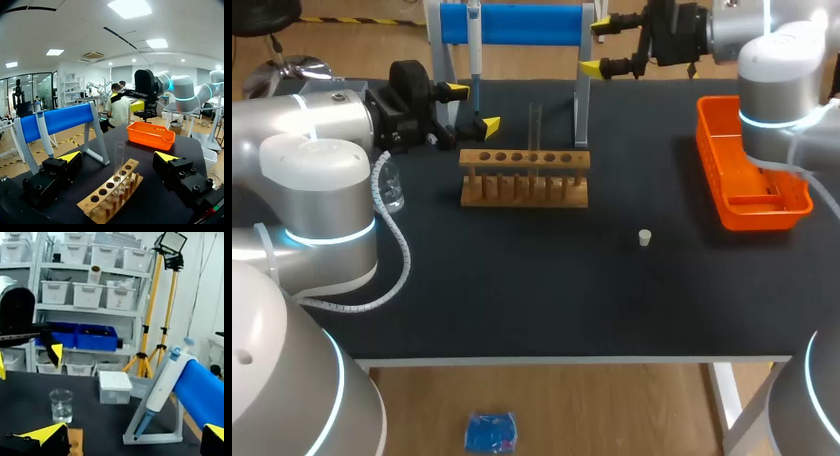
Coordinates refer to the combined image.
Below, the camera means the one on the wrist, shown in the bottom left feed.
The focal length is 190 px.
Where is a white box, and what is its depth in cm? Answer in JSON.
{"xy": [116, 385], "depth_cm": 62.3}
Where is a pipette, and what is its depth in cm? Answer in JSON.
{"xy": [161, 383], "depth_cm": 32.5}
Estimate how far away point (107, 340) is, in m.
1.862
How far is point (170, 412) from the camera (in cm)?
63.1
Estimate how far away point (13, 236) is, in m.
1.336
